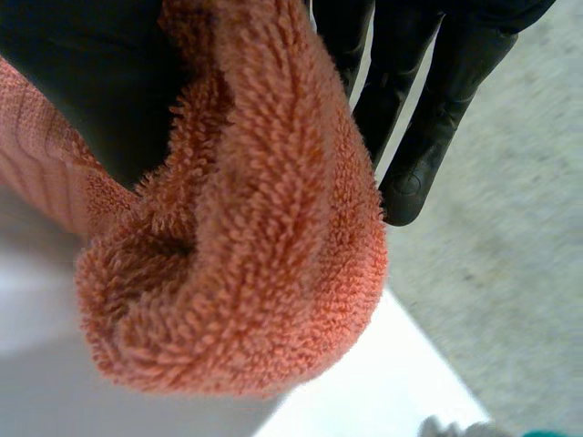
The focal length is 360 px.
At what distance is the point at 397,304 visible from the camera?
0.552 metres

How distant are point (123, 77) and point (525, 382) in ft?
2.012

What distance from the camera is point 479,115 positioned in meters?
0.522

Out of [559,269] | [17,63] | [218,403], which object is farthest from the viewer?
[559,269]

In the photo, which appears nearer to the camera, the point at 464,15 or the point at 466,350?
the point at 464,15

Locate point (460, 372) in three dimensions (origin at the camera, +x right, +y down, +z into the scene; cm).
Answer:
(25.4, 23.2, 52.5)

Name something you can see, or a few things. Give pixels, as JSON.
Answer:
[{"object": "folded orange terry towel", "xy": [265, 256]}]

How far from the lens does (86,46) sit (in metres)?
0.057

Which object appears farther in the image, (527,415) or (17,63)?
(527,415)

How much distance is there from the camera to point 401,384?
33.8 centimetres

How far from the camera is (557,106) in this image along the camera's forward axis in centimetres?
48.3

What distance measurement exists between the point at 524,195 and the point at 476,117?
129 mm

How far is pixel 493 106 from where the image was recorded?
0.515 meters

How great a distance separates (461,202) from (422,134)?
456mm

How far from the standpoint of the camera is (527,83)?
0.498m

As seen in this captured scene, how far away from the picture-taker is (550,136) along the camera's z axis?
486mm

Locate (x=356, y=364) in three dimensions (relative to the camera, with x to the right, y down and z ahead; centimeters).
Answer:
(5.6, 12.3, 29.5)

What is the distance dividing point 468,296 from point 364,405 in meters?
0.337
